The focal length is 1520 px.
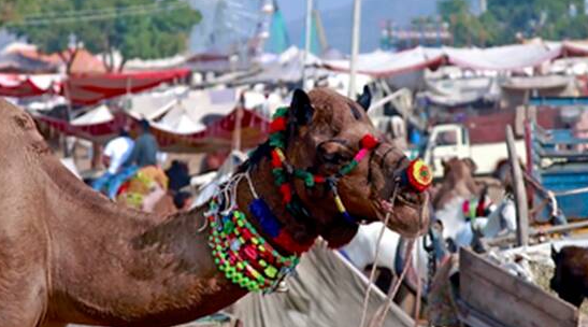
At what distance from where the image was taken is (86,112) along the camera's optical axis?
1428 inches

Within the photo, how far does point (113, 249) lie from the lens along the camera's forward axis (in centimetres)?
499

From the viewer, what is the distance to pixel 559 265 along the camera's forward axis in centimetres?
836

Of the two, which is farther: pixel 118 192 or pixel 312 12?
pixel 312 12

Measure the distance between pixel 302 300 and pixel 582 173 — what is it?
2792 millimetres

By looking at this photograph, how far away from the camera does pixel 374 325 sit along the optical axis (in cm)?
502

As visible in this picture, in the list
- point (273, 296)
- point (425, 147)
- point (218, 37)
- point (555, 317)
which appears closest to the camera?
point (555, 317)

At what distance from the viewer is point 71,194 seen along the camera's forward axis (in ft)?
17.0

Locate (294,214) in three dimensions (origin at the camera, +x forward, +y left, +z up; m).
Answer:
(4.78, 0.00, -0.16)

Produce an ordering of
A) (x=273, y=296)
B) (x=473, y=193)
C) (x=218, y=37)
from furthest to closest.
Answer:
1. (x=218, y=37)
2. (x=473, y=193)
3. (x=273, y=296)

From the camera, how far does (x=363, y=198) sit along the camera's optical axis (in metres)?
4.62

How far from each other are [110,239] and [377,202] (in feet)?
3.15

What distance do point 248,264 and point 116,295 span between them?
0.48 m

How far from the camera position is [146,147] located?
2333 cm

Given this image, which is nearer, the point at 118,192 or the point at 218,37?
the point at 118,192

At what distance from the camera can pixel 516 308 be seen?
840 centimetres

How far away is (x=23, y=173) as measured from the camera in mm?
5108

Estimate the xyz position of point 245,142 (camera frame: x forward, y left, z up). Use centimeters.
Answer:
(2742, 87, 38)

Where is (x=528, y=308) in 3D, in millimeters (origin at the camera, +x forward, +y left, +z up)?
(8262, -1271, -784)

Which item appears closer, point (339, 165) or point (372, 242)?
point (339, 165)

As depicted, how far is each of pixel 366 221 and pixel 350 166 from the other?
0.20m

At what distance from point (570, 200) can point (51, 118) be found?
20560 mm

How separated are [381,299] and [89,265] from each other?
8.91m
